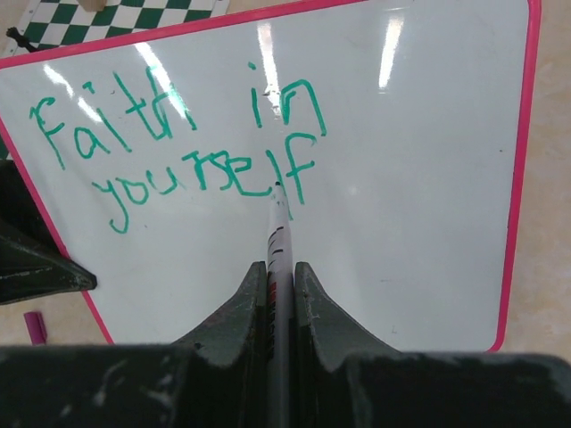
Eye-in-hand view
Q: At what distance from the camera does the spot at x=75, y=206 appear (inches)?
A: roughly 11.8 in
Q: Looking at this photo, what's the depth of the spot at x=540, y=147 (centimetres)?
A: roughly 38.1 cm
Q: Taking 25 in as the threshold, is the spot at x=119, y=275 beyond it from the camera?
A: no
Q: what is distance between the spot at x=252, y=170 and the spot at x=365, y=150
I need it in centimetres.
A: roughly 7.7 cm
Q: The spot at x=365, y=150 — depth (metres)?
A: roughly 0.244 m
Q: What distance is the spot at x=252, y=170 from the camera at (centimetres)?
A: roughly 26.3 cm
